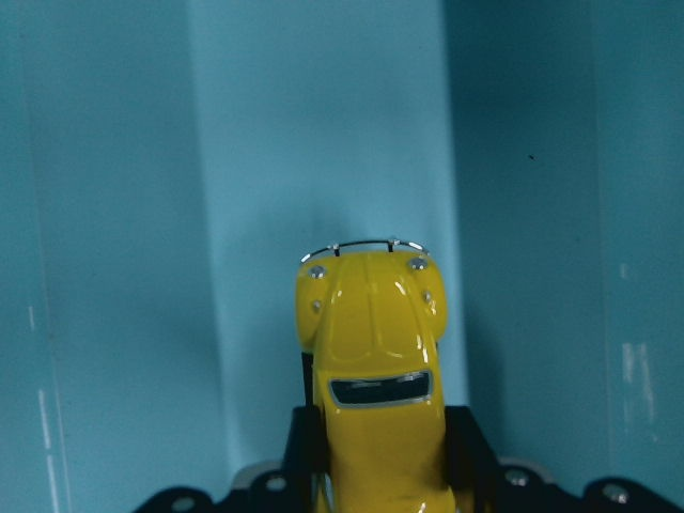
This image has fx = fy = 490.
What is the distance that the fingertips are from the yellow beetle car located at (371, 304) (inches)? Number only.
1.8

